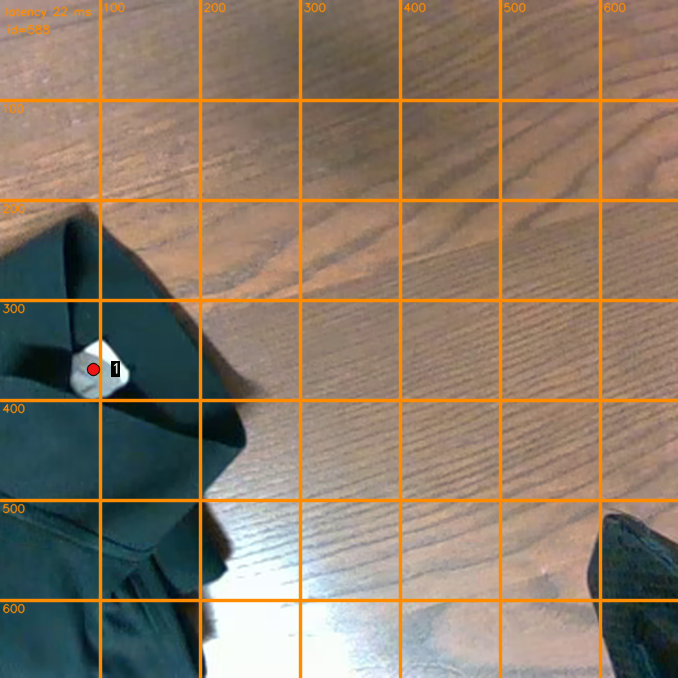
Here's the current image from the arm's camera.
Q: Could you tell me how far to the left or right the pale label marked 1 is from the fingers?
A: Left: 10.3 cm.
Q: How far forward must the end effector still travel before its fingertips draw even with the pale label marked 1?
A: About 20.7 cm.
